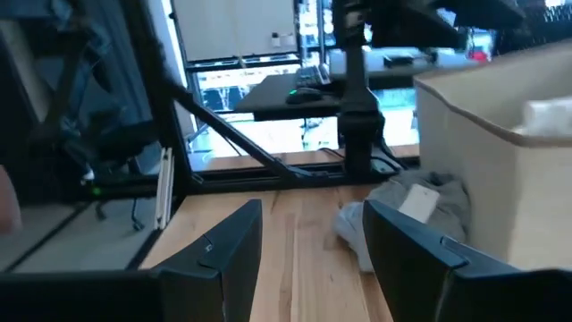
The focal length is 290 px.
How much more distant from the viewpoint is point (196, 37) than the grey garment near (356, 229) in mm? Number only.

2458

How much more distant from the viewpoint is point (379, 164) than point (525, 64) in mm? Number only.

131

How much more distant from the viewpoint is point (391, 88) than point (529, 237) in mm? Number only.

601

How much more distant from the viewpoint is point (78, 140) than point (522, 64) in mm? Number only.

134

